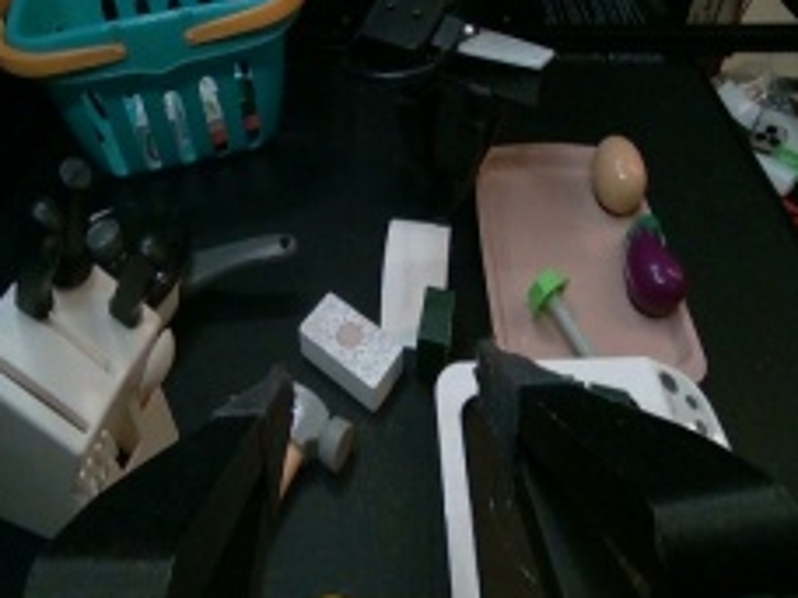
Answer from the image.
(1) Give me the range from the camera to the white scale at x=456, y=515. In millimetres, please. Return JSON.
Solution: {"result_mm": 300}
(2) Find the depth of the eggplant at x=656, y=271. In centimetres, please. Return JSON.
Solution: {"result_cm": 39.5}
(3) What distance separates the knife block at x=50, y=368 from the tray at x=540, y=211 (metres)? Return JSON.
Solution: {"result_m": 0.377}
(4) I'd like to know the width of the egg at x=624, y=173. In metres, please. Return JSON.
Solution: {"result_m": 0.041}
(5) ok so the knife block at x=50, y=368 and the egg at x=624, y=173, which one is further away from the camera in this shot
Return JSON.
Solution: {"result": "egg"}
